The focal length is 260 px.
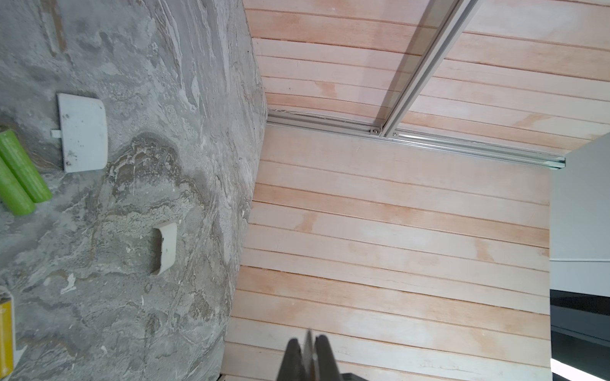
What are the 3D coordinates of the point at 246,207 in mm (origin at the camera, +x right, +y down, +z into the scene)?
(-155, 45, 677)

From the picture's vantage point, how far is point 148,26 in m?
0.245

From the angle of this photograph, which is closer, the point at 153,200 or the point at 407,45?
the point at 153,200

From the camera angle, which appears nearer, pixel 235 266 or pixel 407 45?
pixel 407 45

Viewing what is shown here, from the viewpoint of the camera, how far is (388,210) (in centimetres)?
80.7

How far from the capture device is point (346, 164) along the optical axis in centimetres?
83.5

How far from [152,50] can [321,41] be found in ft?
1.330

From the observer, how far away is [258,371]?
0.696 meters

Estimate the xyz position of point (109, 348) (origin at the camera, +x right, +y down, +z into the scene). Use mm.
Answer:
(-186, 141, 239)

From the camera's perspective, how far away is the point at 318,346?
84 millimetres

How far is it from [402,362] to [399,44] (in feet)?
2.508

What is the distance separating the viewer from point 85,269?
20.5 centimetres

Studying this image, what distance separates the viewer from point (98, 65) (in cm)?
19.9

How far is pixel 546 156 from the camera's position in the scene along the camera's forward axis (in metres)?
0.830

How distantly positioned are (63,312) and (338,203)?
681mm

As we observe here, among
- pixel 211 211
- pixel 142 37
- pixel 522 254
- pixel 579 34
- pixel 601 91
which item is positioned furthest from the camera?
pixel 522 254

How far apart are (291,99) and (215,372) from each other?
69.7 cm

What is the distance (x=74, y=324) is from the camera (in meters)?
0.199

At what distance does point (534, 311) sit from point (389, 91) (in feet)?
2.483

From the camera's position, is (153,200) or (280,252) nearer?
(153,200)

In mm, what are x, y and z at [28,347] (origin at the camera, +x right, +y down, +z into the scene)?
(-183, 97, 166)

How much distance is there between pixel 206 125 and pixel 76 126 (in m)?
0.215

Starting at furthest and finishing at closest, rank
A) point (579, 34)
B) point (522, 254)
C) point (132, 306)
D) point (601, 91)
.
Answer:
point (522, 254)
point (601, 91)
point (579, 34)
point (132, 306)
